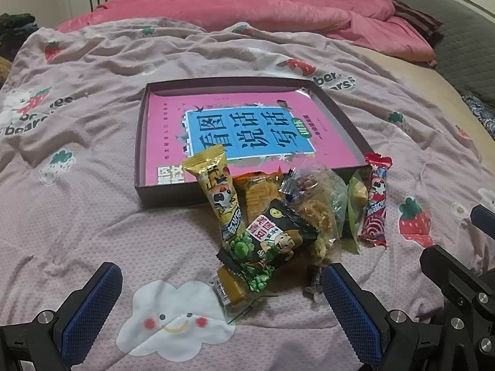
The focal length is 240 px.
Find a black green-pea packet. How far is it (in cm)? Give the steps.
Pixel: (279, 233)
Opposite edges: (237, 274), (298, 215)
Size in pixels = sqrt((298 - 237)**2 + (274 - 215)**2) = 85 px
True size ~ 6.9 cm
Depth = focal length * true size / size in pixels = 240 * 6.9 / 85 = 19.5 cm
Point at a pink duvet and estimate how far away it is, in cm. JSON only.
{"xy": [366, 21], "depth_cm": 82.1}
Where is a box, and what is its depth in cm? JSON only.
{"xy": [270, 124], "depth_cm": 34.4}
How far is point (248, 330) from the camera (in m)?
0.181
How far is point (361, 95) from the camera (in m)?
0.406
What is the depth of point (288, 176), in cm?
22.7
